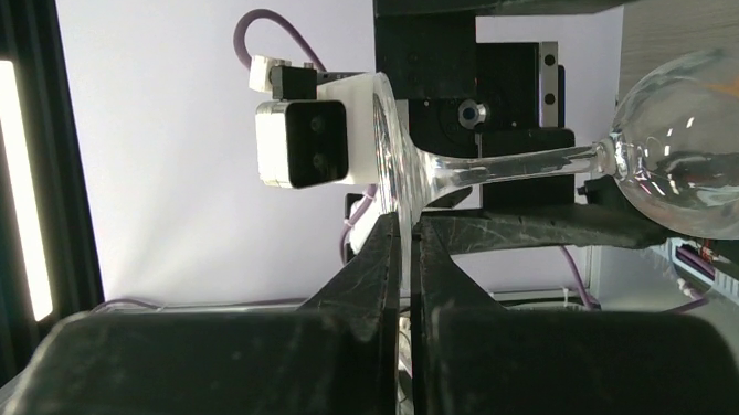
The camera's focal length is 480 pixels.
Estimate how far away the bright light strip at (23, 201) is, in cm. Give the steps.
Physical span ≈ 115.0 cm
Edge pixels: (1, 61), (43, 318)
Span in pixels = √((43 - 1)² + (318 - 61)²) = 260 px
Depth = focal length × physical span / span in pixels = 480 × 115.0 / 260 = 212.3 cm
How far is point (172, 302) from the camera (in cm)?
88.1
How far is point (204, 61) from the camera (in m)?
0.803
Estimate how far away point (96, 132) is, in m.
0.811
